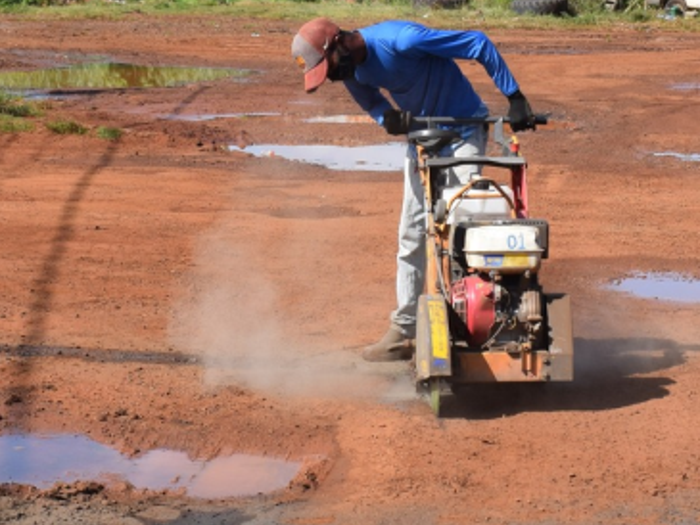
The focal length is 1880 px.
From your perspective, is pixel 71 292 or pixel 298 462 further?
pixel 71 292

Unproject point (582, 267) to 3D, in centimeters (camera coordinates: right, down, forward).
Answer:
(126, 3, 1017)

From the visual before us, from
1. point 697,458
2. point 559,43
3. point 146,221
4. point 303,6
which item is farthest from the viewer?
point 303,6

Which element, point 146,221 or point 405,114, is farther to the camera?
point 146,221

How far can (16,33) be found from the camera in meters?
29.4

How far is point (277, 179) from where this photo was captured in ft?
44.0

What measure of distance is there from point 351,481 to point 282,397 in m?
1.16

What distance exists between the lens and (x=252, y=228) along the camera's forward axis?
1123cm

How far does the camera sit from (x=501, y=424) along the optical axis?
6.98m

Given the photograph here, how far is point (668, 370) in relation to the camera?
25.3 feet

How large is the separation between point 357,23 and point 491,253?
25.6 meters

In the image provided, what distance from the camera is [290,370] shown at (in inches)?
307

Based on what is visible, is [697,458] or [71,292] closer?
[697,458]

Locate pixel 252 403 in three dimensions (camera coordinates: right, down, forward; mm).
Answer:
(-373, 540, 7243)

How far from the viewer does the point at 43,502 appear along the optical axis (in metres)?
5.95

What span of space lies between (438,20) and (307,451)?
27055mm

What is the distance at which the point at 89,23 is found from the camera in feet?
105

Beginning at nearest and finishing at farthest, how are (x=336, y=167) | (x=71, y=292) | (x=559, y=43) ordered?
(x=71, y=292) → (x=336, y=167) → (x=559, y=43)

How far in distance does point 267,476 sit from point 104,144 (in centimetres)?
914

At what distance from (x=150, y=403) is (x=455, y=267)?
128cm

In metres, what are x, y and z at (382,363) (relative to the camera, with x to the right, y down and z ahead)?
(0.14, 0.42, 7.90)

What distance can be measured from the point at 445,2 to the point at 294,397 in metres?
30.1

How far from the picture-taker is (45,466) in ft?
21.1
